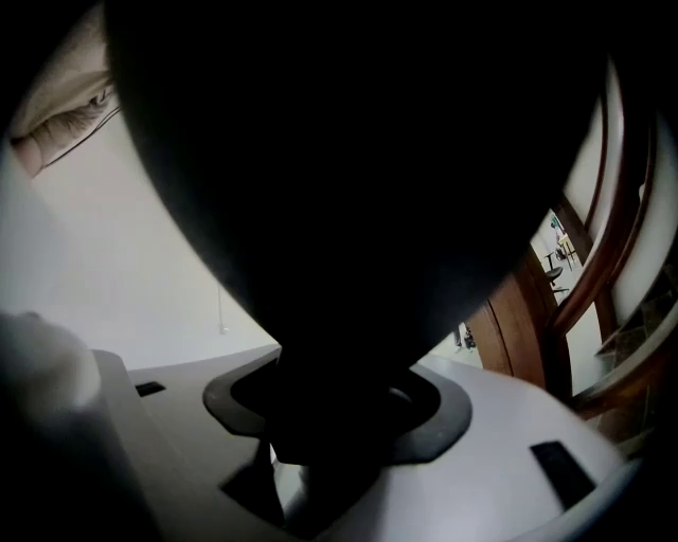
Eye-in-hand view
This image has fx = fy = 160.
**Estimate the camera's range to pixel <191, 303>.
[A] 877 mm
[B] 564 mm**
[A] 877 mm

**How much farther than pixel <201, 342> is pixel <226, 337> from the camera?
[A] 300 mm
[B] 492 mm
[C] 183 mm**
[A] 300 mm

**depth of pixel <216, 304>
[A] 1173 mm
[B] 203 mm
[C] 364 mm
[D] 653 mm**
[A] 1173 mm

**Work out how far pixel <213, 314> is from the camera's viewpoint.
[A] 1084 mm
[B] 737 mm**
[A] 1084 mm

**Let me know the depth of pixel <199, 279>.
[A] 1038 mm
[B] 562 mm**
[A] 1038 mm

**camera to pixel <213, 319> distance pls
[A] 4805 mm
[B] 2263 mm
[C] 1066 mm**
[C] 1066 mm

